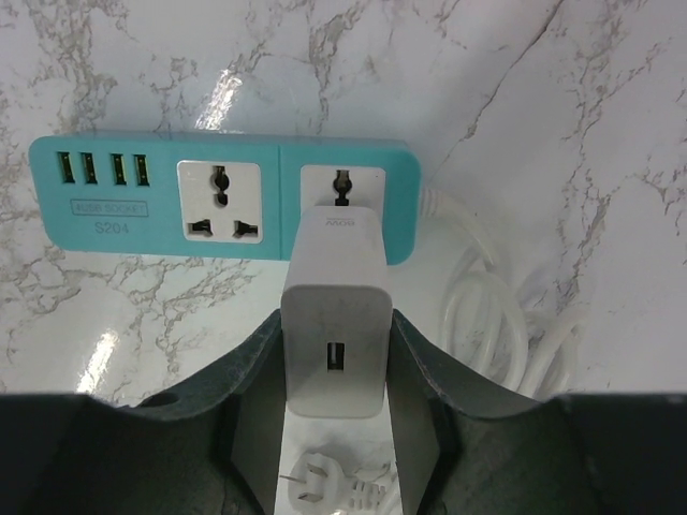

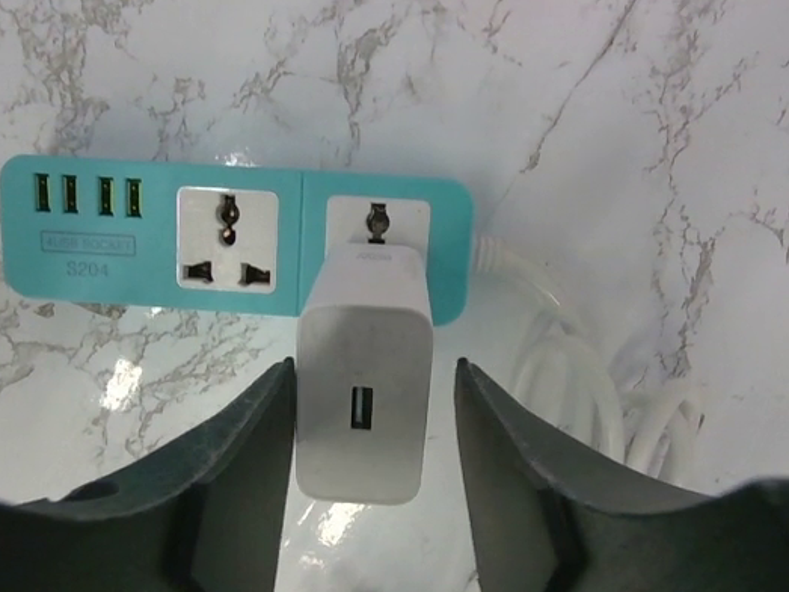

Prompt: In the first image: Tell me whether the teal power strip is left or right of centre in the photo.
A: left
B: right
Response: A

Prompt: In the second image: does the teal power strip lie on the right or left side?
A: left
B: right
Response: A

